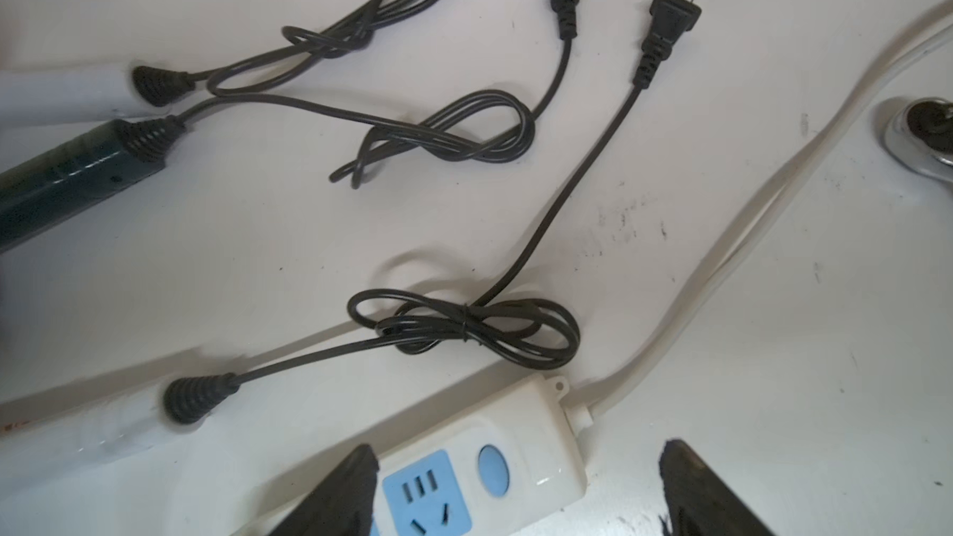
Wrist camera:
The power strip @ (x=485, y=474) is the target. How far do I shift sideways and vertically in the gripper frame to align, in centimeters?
left: 1.3 cm / down: 6.7 cm
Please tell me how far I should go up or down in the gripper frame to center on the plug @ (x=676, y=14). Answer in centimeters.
up: 11.6 cm
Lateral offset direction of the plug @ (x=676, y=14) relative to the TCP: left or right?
right
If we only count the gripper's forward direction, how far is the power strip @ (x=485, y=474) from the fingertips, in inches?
1.8 in
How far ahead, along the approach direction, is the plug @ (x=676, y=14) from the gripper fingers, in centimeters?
18.3 cm
